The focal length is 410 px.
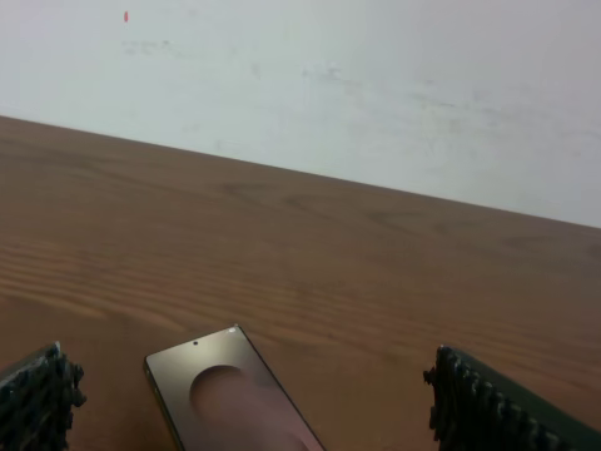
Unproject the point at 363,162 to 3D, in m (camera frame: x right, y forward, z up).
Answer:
(0.095, 0.638, 0.097)

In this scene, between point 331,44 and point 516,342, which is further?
point 331,44

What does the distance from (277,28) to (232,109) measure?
4.91 inches

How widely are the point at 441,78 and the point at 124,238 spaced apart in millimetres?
467

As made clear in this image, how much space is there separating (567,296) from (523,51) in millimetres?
322

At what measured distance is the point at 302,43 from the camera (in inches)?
21.36

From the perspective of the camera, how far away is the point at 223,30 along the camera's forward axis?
1.734 feet

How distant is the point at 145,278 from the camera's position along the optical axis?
1.145 ft

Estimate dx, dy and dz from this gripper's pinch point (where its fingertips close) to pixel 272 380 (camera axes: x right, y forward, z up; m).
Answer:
(-0.010, 0.186, -0.073)

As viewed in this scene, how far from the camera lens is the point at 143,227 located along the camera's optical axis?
1.351ft

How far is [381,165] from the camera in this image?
0.642 meters

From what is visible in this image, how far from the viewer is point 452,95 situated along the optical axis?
592 mm

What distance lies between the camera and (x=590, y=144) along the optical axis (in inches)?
25.42

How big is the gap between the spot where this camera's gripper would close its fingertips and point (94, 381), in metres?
0.216

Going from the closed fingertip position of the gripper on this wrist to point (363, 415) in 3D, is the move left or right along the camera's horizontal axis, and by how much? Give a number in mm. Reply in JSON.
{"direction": "right", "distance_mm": 53}

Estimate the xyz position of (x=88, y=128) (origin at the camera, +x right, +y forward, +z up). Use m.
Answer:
(-0.319, 0.582, 0.146)

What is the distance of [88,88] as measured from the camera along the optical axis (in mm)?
553

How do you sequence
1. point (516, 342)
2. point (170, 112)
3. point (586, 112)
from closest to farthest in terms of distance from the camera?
point (516, 342) → point (170, 112) → point (586, 112)

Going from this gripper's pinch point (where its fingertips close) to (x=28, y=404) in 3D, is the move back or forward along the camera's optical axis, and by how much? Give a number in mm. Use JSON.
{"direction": "back", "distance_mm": 24}

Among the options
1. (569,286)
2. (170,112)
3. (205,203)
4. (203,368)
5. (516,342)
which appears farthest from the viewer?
(170,112)

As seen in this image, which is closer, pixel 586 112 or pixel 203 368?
pixel 203 368

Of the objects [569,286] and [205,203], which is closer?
[205,203]

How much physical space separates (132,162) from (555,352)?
0.524 meters

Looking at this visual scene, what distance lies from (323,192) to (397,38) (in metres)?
0.225

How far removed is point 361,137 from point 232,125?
0.192 m

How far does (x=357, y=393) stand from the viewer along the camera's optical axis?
0.302 m

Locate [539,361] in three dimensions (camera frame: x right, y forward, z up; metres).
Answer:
(0.213, 0.384, -0.122)
